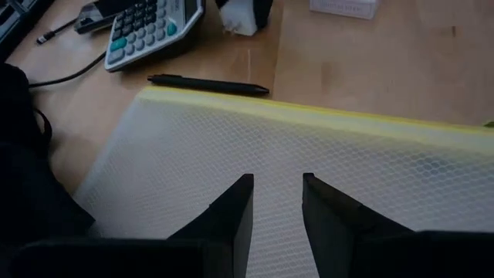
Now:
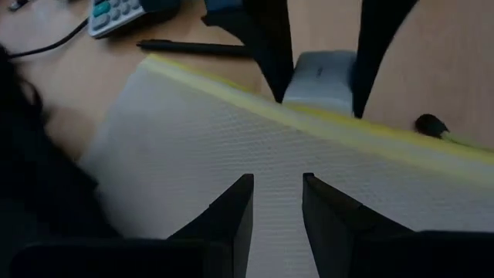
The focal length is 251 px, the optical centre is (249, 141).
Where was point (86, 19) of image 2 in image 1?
[104, 53]
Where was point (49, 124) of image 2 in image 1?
[55, 154]
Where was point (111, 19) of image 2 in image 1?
[126, 54]
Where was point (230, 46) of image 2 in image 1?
[238, 84]
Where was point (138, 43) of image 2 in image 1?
[149, 77]
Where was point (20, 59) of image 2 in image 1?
[38, 89]
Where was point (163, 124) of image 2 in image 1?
[166, 160]
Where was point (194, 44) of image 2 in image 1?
[203, 80]
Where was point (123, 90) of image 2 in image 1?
[130, 123]
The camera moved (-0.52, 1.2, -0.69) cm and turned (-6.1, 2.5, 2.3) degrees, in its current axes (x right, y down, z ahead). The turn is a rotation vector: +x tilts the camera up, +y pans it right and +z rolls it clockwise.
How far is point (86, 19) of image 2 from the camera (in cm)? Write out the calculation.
In image 1: (104, 53)
Lens distortion: small
Without the rotation = (104, 53) rotated by (6.1, -2.5, -2.3) degrees = (78, 25)
Parallax in x = 78 - 86 = -8 px, too small to triangulate
Depth: about 32.5 cm
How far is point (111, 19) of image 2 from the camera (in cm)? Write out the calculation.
In image 1: (126, 54)
Lens distortion: small
Without the rotation = (126, 54) rotated by (6.1, -2.5, -2.3) degrees = (102, 26)
Parallax in x = 102 - 111 = -9 px, too small to triangulate
Depth: about 27.8 cm
